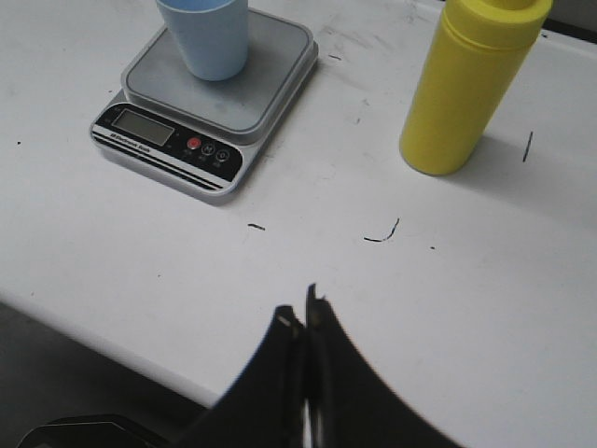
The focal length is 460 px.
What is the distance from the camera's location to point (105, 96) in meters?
0.457

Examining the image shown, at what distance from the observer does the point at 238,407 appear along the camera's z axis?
7.1cm

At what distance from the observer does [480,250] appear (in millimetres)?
382

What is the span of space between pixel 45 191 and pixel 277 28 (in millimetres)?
261

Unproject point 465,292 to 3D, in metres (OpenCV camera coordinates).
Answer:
(0.133, 0.063, 0.364)

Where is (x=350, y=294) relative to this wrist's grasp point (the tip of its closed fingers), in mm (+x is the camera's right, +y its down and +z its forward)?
(40, 32, 246)

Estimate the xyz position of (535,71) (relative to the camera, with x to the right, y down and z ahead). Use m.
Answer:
(0.247, -0.146, 0.477)

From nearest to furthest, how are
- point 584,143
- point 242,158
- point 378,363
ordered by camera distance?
1. point 378,363
2. point 242,158
3. point 584,143

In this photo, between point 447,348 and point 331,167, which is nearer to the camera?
point 447,348

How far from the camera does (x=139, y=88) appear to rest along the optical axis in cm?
41.6

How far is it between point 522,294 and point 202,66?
0.321 m

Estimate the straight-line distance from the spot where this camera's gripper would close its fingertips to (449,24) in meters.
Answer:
0.241

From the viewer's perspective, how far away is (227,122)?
0.397m

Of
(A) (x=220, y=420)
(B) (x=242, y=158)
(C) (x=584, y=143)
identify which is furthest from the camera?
(C) (x=584, y=143)

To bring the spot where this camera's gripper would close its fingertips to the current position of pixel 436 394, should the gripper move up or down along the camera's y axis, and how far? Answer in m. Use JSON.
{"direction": "down", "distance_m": 0.096}

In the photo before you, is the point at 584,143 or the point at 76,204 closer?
the point at 76,204

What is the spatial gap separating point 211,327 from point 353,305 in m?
0.110

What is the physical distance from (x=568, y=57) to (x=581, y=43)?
0.094 feet

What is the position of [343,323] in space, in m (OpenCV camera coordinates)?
(0.037, 0.084, 0.352)

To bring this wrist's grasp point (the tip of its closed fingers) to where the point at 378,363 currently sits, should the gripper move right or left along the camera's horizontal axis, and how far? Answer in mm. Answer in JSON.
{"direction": "right", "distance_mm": 57}

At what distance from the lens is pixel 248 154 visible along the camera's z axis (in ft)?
1.311

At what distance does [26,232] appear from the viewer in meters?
0.384

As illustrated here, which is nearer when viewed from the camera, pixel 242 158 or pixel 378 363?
pixel 378 363

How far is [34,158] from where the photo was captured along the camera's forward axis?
42.1 cm

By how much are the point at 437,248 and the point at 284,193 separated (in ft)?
0.452

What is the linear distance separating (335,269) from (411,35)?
0.286 metres

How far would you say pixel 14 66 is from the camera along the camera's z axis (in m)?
0.475
